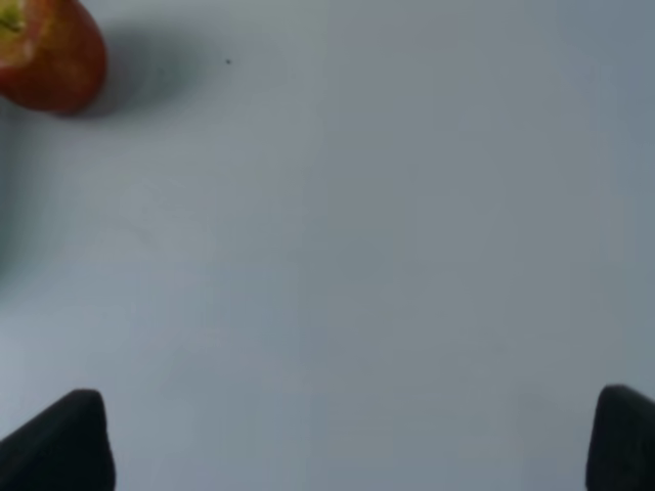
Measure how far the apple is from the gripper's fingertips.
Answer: 34.8 cm
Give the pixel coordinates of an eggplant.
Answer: not in the image
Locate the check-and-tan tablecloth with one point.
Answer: not visible
